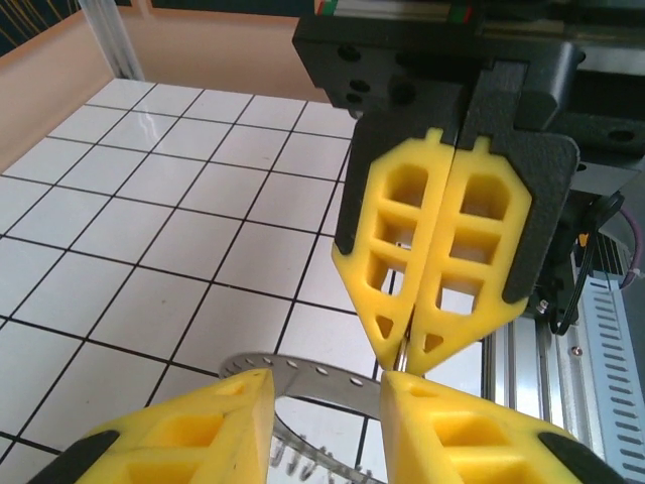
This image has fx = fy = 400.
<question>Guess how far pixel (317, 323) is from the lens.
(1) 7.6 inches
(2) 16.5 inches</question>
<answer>2</answer>
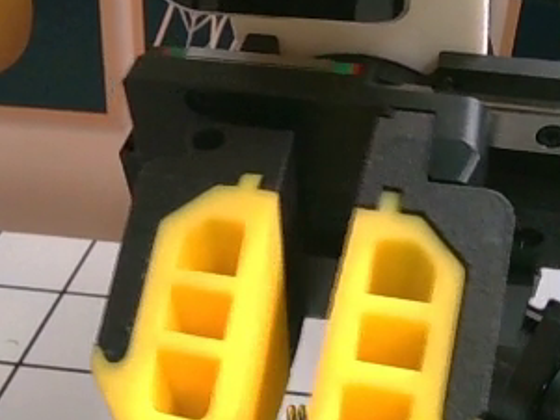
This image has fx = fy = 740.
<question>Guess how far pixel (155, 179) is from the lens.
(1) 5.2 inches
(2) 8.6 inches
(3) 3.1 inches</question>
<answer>1</answer>
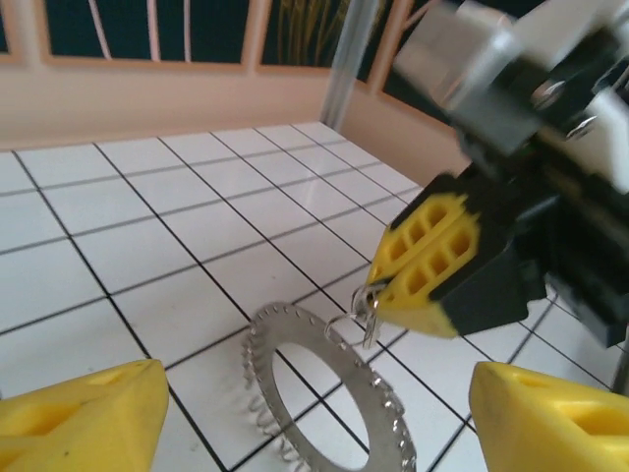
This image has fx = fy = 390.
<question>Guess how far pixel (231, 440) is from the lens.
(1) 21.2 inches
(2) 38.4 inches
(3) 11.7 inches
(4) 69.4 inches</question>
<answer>3</answer>
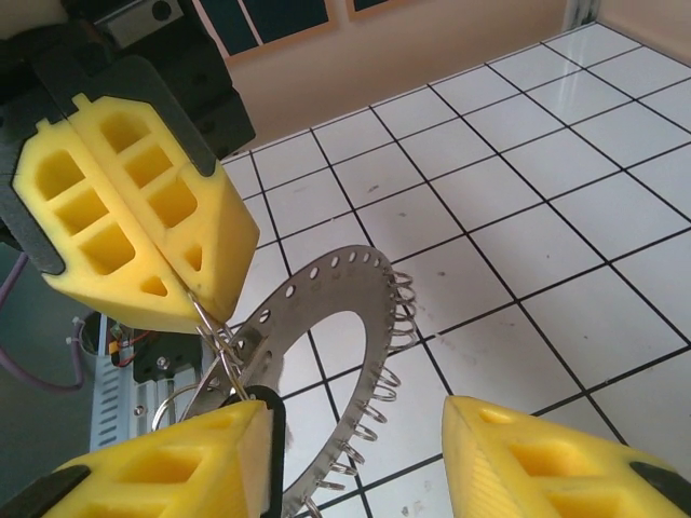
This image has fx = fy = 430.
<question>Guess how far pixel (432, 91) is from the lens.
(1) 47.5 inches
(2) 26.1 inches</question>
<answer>2</answer>
